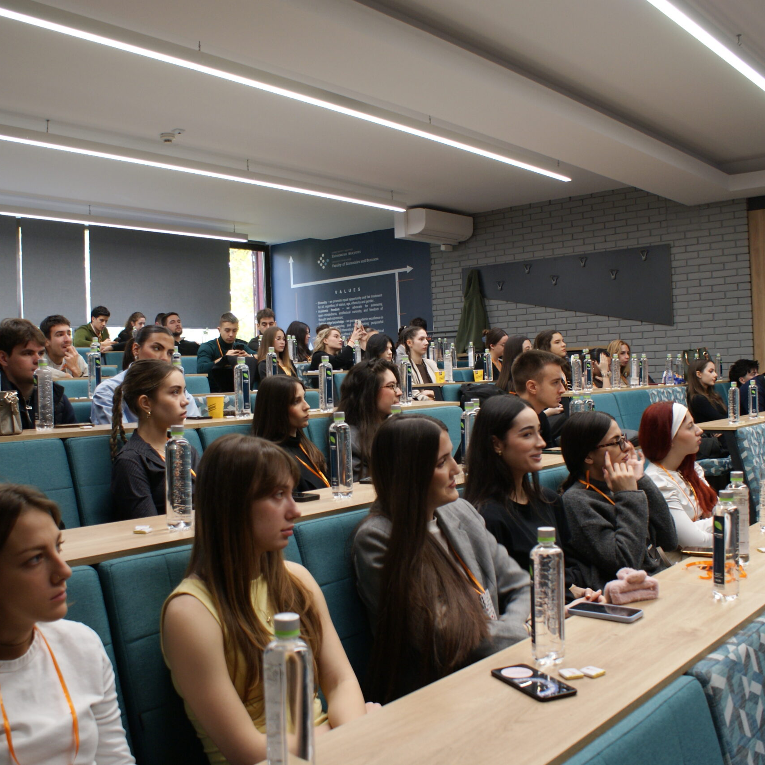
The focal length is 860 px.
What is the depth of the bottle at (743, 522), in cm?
243.0
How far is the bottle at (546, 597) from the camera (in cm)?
153.6
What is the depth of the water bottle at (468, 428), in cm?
317.0
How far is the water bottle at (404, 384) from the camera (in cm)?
433.0
